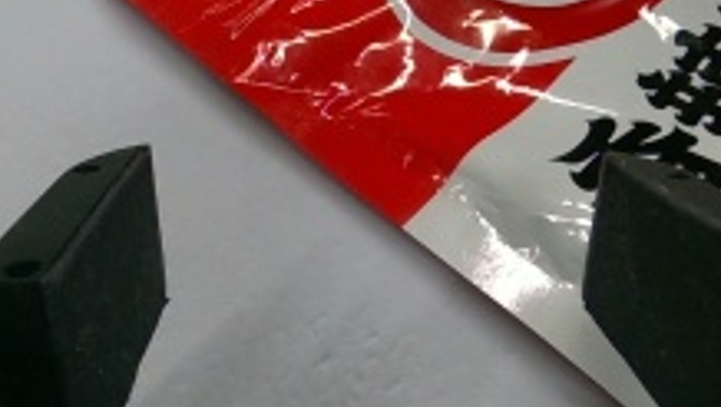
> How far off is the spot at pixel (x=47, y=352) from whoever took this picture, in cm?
7 cm
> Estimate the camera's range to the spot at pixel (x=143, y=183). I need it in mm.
99 mm
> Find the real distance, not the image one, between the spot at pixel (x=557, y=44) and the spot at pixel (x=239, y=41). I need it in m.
0.06 m
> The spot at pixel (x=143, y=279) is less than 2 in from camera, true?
no
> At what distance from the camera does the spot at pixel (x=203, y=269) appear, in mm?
132 mm
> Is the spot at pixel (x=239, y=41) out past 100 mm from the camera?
yes
